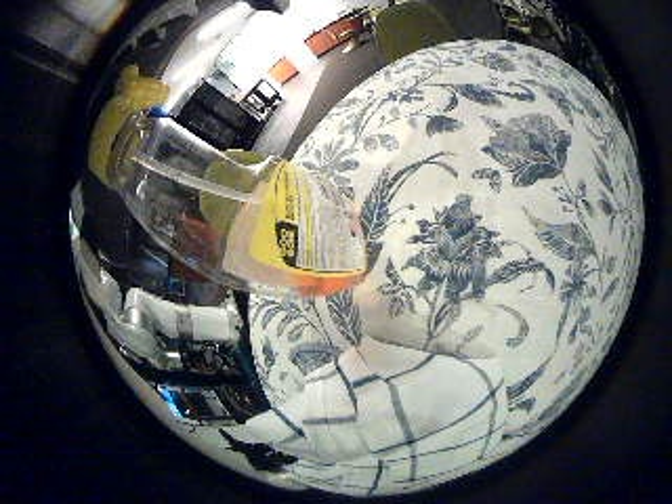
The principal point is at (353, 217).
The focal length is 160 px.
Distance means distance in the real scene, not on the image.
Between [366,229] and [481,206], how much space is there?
0.103 m

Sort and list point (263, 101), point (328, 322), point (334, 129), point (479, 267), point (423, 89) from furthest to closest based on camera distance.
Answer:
point (263, 101)
point (334, 129)
point (423, 89)
point (328, 322)
point (479, 267)

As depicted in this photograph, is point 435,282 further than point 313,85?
No

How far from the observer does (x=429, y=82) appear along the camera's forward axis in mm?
168

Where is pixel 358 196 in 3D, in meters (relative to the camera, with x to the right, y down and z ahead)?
(-0.001, -0.016, 0.167)

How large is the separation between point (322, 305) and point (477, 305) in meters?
0.138

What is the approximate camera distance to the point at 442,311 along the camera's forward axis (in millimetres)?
96

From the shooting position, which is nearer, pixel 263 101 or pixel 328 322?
pixel 328 322

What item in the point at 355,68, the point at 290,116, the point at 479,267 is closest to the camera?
the point at 479,267

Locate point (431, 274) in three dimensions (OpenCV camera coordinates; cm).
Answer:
(5.6, 4.8, 11.0)

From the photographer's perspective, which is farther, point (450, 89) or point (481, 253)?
point (450, 89)

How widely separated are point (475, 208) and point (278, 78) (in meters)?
4.652

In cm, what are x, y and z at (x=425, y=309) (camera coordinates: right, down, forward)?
(5.0, 7.4, 10.2)

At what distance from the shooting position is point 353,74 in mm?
1756

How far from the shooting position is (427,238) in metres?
0.121

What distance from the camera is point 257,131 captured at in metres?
2.733

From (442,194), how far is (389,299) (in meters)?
0.099

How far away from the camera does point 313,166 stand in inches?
8.61

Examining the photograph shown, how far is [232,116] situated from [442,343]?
3.839 metres

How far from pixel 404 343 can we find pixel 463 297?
58 mm

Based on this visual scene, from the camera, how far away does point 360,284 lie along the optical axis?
0.134 meters

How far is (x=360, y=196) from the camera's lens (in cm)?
16.6

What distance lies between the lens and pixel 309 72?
2.777 metres
